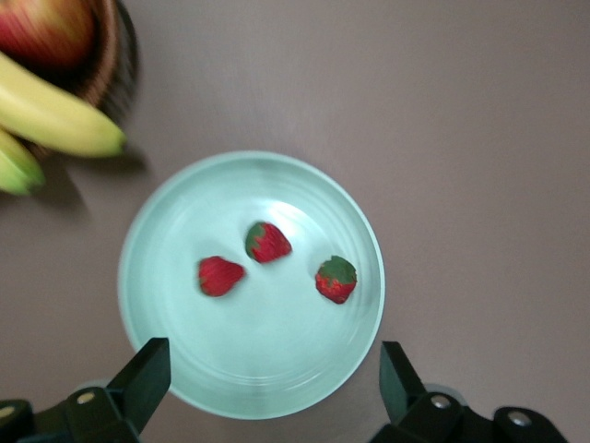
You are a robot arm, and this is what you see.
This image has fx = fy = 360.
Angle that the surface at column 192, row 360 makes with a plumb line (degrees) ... 68
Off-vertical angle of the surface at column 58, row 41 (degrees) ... 15
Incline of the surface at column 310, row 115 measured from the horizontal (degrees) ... 0
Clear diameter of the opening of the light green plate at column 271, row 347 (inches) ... 8
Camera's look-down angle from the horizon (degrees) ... 87
